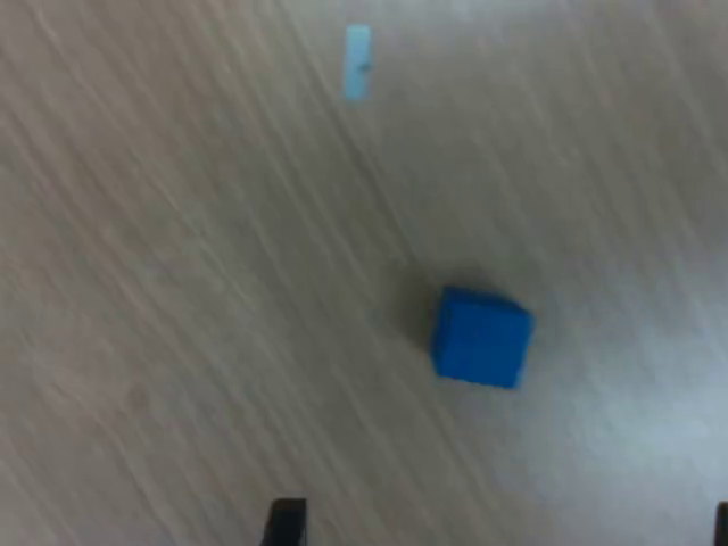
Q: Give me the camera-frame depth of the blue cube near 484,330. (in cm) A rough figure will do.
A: about 21 cm
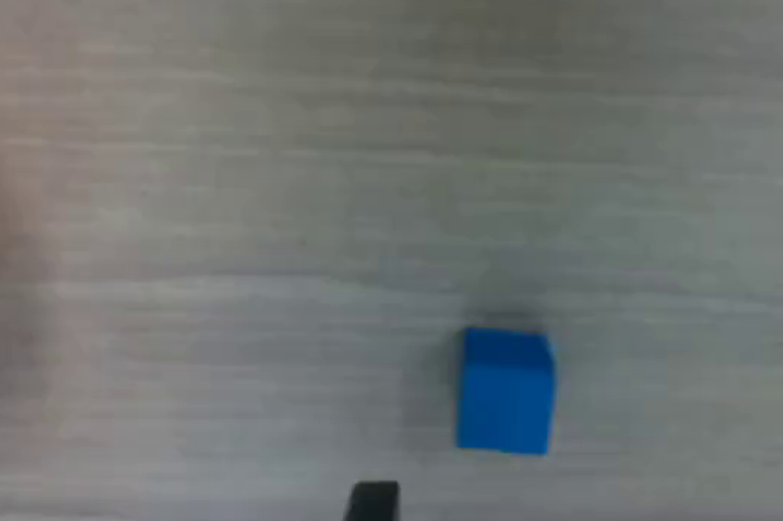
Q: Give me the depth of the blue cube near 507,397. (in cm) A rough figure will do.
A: about 25 cm
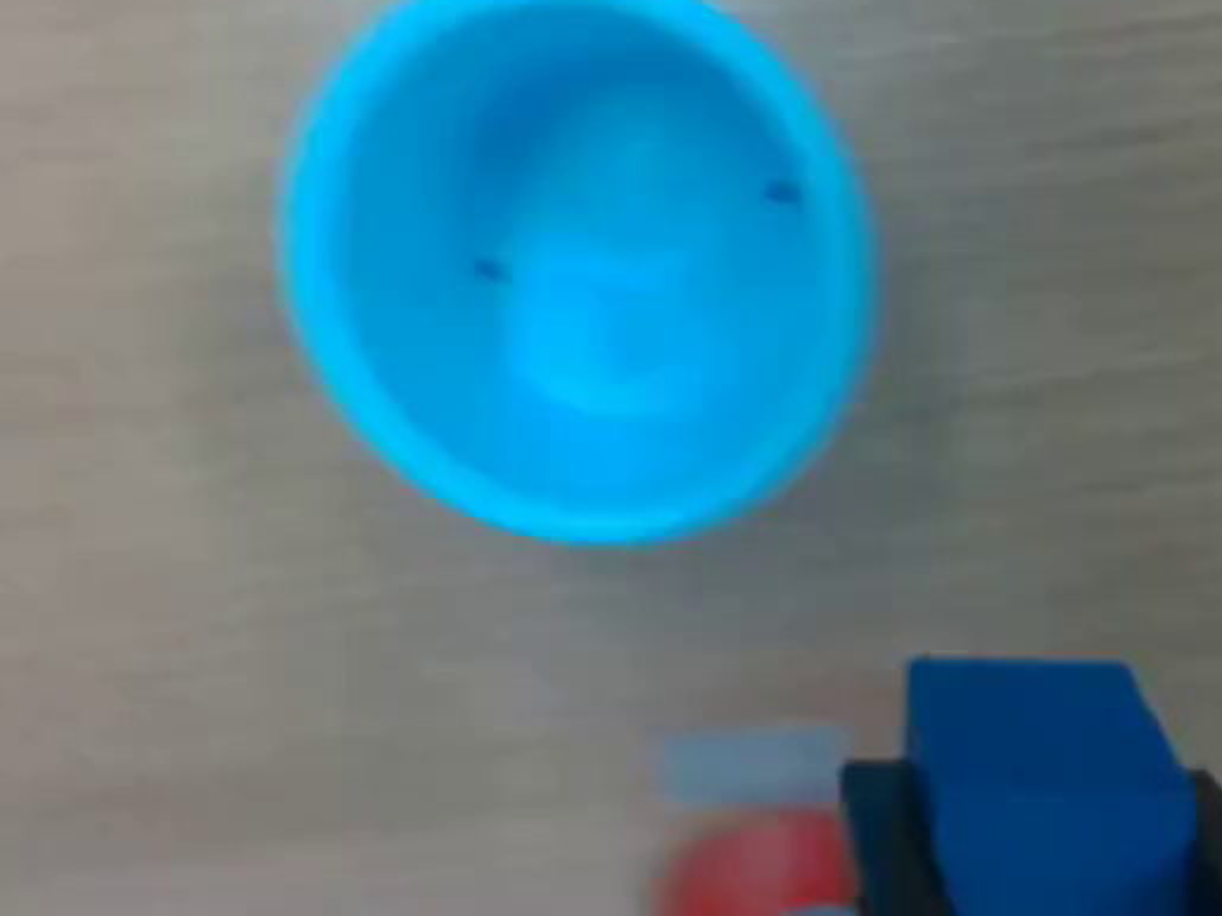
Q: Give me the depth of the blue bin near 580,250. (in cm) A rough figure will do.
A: about 32 cm
